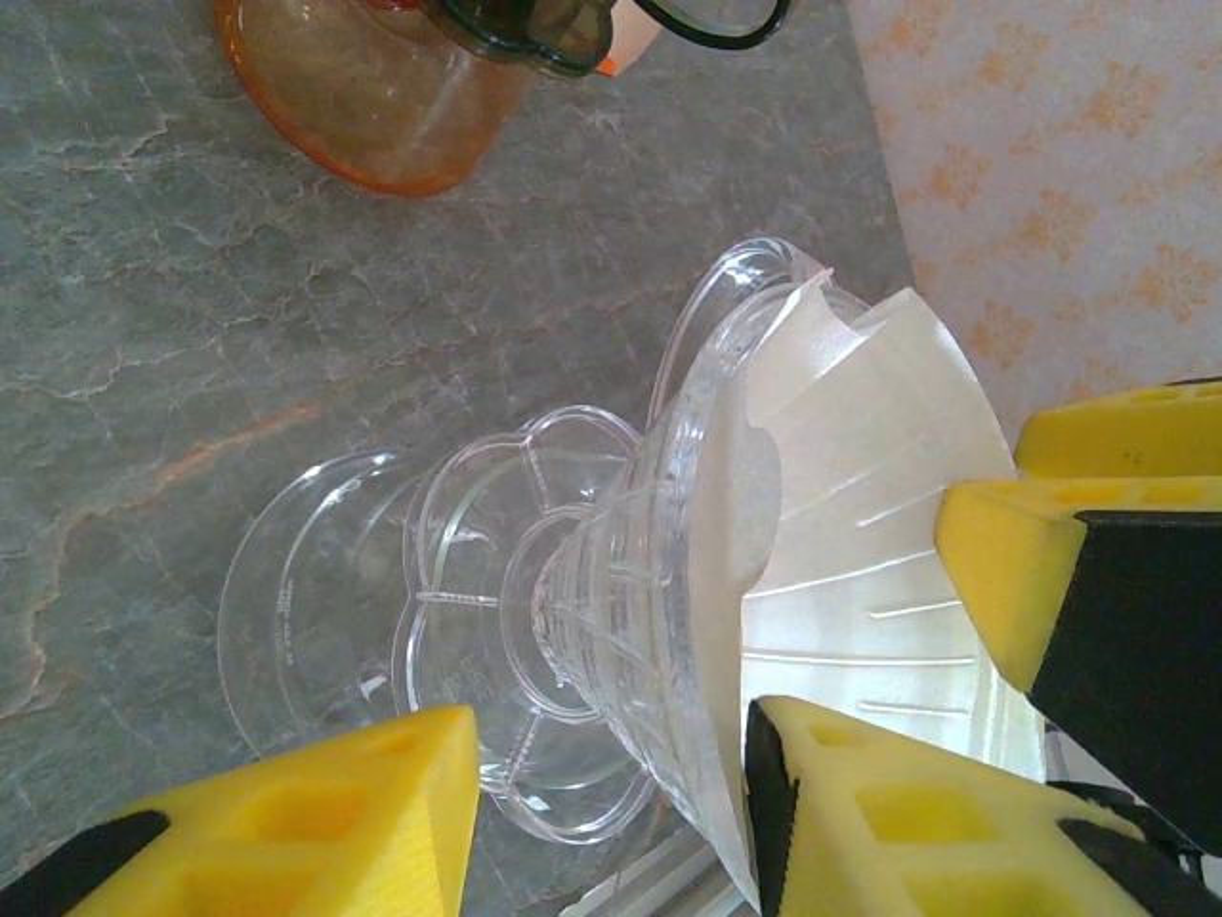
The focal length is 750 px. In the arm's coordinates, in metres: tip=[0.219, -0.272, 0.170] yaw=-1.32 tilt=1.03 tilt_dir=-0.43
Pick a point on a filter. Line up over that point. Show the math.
Filter: pixel (860, 459)
Where the gripper would land: (611, 738)
Gap right in the image ≈ 0.074 m
Gap up in the image ≈ 0.050 m
Image right, in the arm's axes = (cos(yaw), sin(yaw)) = (cos(-1.32), sin(-1.32)) = (0.248, -0.969)
Image up, in the arm's axes = (-sin(yaw), cos(yaw)) = (0.969, 0.248)
Move = gap right · image right + gap up · image up = 0.074 · (0.248, -0.969) + 0.050 · (0.969, 0.248) = (0.067, -0.059) m
New position = tip + move = (0.219, -0.272) + (0.067, -0.059) = (0.286, -0.331) m
Distance to move = √(0.067² + (-0.059)²) = 0.089 m
Lined up before moving (within 0.02 m)? 0.089 ≥ 0.02, so no
